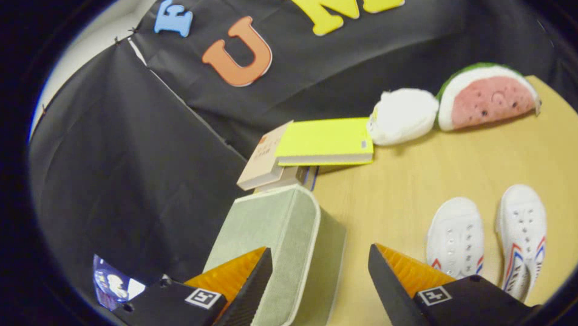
Who's closer to the camera, the white plush toy at column 403, row 117 or the tan-covered book at column 262, row 160? Answer: the white plush toy
Who's closer to the camera, the yellow-green book at column 325, row 141 or the spot at column 473, row 191? Answer: the spot at column 473, row 191
Who's closer to the camera, the spot at column 436, row 110 or the spot at column 469, row 80? Answer: the spot at column 469, row 80
Who's closer to the camera, the spot at column 353, row 277 or the wooden counter at column 407, row 190? Answer: the spot at column 353, row 277
Who's closer to the camera, the spot at column 278, row 38 or the spot at column 303, row 232? Answer: the spot at column 303, row 232
Camera distance of the spot at column 442, row 135? Roughly is fine. Answer: 36 centimetres
